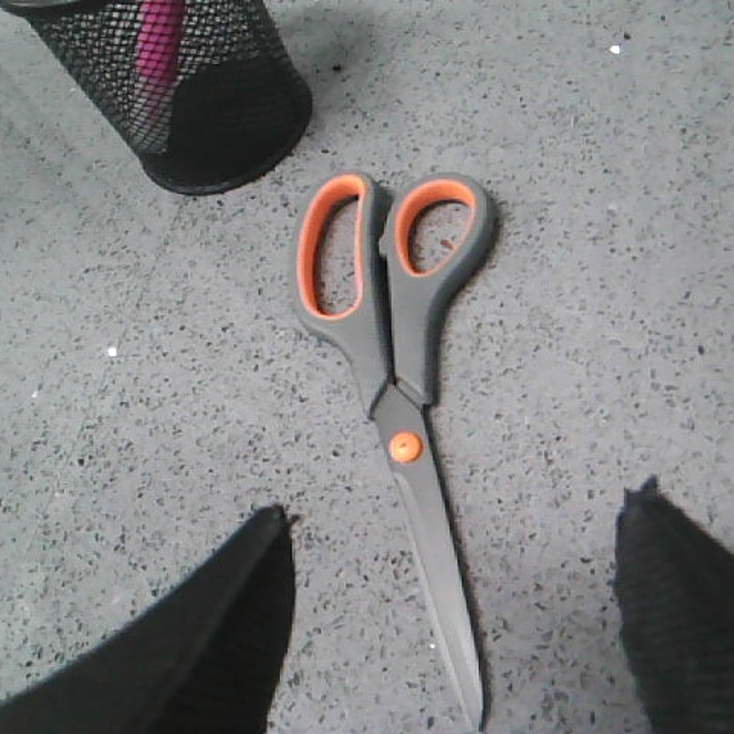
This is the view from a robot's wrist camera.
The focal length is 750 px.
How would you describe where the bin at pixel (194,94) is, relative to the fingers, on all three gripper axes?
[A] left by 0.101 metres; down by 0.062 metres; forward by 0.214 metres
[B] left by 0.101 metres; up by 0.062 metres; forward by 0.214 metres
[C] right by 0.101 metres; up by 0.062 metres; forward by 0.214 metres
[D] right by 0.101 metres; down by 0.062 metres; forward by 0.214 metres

B

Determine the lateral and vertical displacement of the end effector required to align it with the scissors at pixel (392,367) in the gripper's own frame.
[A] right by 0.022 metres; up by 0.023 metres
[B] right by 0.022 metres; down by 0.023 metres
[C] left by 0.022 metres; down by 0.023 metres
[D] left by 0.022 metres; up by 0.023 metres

C

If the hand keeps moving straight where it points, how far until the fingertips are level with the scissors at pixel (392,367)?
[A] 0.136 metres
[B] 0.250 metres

A

